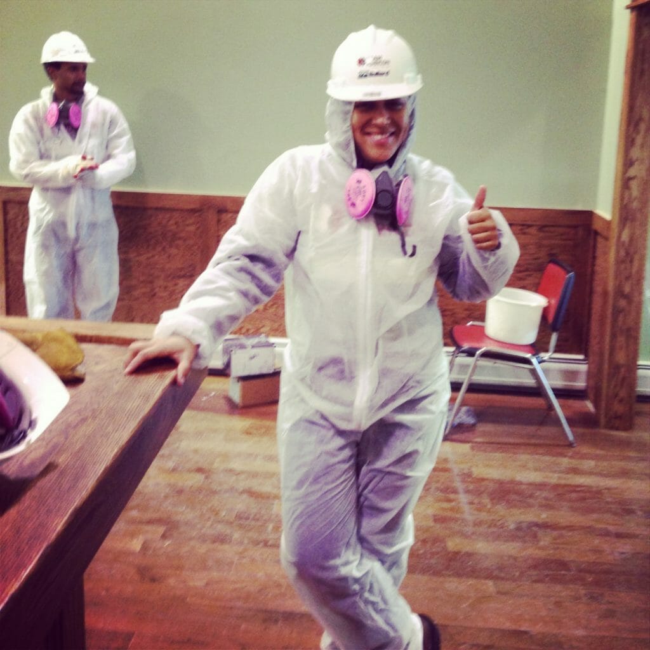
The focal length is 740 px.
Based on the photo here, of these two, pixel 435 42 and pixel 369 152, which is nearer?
pixel 369 152

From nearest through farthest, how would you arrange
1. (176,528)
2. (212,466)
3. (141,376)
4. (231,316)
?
(141,376) → (231,316) → (176,528) → (212,466)

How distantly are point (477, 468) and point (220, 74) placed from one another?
2372 millimetres

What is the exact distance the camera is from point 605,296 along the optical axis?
349cm

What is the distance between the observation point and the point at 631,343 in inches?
136

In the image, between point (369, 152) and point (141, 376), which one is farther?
point (369, 152)

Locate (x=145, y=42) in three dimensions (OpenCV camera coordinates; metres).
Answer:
(-0.93, -1.47, 3.87)

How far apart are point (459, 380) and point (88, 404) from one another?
3101mm

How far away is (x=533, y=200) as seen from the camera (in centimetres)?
385

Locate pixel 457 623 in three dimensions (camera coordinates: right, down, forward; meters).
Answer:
(0.37, 0.84, 2.08)

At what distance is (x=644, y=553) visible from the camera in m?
2.46

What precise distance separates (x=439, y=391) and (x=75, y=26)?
324 centimetres

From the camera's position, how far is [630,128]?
3.26 m

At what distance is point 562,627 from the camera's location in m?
2.08

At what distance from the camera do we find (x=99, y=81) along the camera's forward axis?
394 centimetres

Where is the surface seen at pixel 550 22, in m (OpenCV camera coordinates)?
(1.11, -1.49, 3.66)

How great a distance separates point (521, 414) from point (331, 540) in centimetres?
235

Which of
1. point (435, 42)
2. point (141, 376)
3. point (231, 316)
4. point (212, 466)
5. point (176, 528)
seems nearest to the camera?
point (141, 376)

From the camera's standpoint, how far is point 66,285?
151 inches

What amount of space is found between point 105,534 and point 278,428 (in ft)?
2.70

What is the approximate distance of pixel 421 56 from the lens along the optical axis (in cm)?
375

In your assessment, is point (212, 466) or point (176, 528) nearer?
point (176, 528)

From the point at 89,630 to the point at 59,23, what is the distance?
10.4ft
